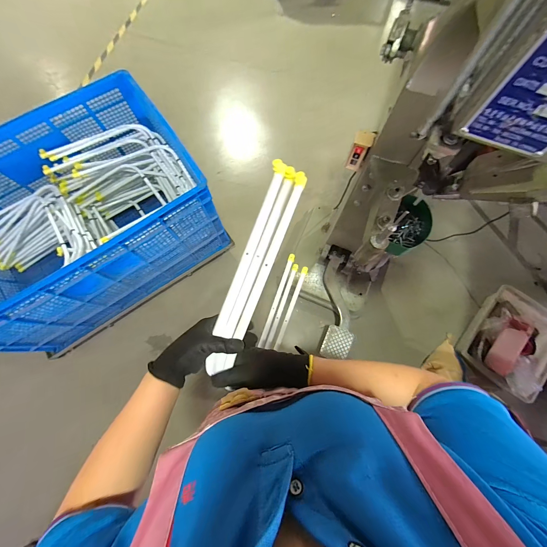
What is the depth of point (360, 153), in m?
0.719
